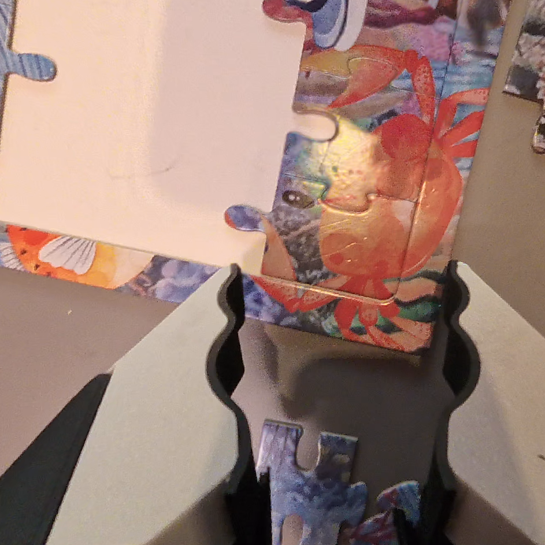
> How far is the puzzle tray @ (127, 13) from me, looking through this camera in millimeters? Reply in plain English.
Estimated at 169 millimeters.
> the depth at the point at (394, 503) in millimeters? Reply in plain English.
The point at (394, 503) sits about 154 millimeters away.
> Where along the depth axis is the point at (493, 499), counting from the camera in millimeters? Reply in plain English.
Around 60 millimeters.
